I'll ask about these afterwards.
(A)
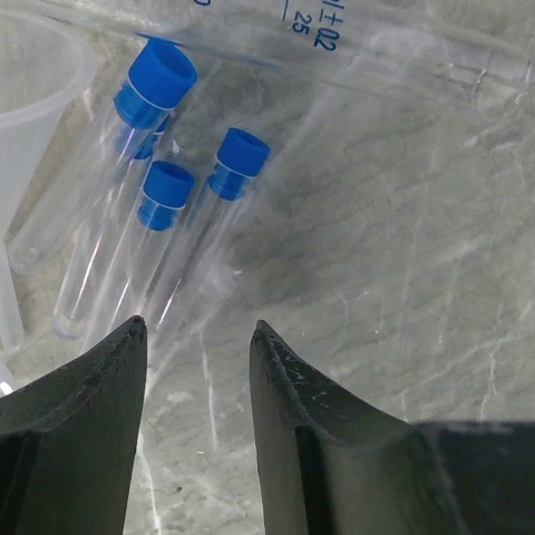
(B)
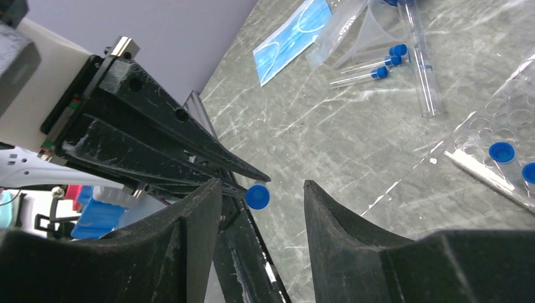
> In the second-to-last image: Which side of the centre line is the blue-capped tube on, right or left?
left
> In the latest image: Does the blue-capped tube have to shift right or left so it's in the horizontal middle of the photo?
left
